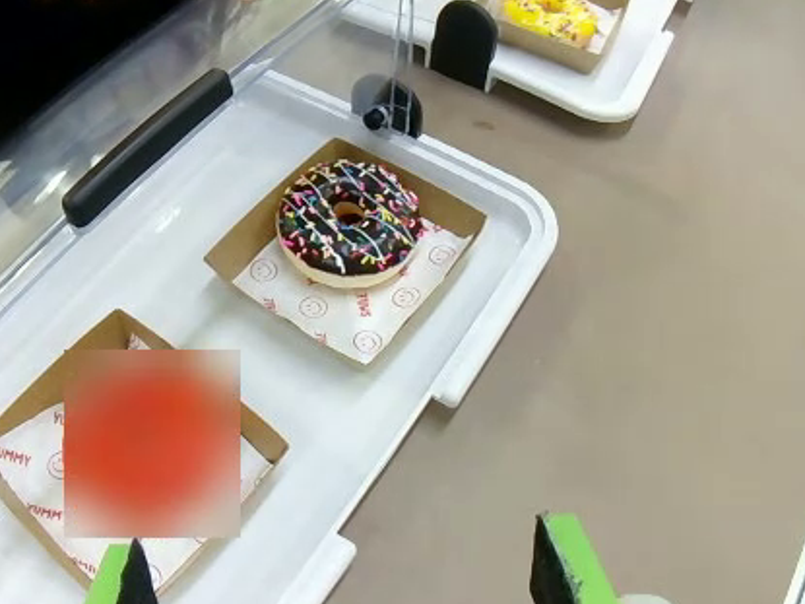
**Question:** If x-coordinates increased from the right edge toward the left edge, would the yellow donut at column 547, row 8 have a higher x-coordinate than the sprinkled donut at column 350, row 220? Answer in JSON.
**Answer:** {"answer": "no"}

**Question:** From the camera's view, the yellow donut at column 547, row 8 is on which side of the sprinkled donut at column 350, row 220: left or right? Answer in JSON.
**Answer:** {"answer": "right"}

